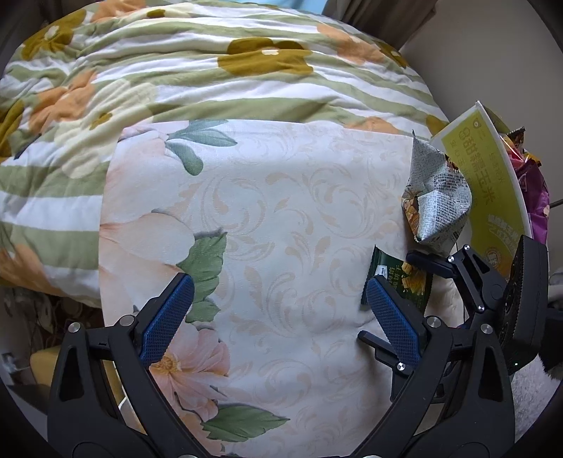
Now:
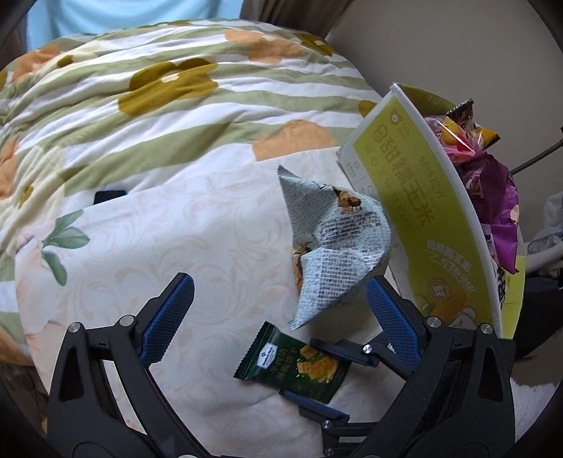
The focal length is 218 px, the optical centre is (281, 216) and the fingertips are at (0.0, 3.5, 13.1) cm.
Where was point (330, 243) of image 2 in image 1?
[440, 189]
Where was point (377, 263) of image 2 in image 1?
[466, 211]
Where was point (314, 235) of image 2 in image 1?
[426, 185]
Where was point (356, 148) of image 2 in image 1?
[443, 142]
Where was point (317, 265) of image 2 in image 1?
[434, 200]
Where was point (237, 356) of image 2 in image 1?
[359, 272]
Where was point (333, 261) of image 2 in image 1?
[443, 200]
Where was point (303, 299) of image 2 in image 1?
[426, 220]
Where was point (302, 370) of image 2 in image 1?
[406, 285]
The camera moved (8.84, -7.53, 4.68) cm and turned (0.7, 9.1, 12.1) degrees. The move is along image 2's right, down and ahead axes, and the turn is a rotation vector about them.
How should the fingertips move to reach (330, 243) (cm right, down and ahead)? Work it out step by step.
In image 1: (440, 189)
Lens distortion: too large to triangulate
Depth by eye ≈ 15.5 cm
Right of the camera = (x − centre x) × depth ÷ focal length = (330 − 281) × 15.5 ÷ 218 = 3.5 cm
Down from the camera = (y − centre y) × depth ÷ focal length = (243 − 216) × 15.5 ÷ 218 = 1.9 cm
From the fingertips = (right, down, depth) − fingertips = (3.5, 1.9, 15.5) − (0.0, 3.5, 13.1) = (3.5, -1.6, 2.4) cm
Between the fingers? no
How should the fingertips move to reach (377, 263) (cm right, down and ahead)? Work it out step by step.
In image 1: (466, 211)
Lens distortion: too large to triangulate
Depth by eye ≈ 14.8 cm
Right of the camera ≈ 7.2 cm
Down from the camera ≈ 3.5 cm
From the fingertips = (right, down, depth) − fingertips = (7.2, 3.5, 14.8) − (0.0, 3.5, 13.1) = (7.2, 0.0, 1.7) cm
Between the fingers? no
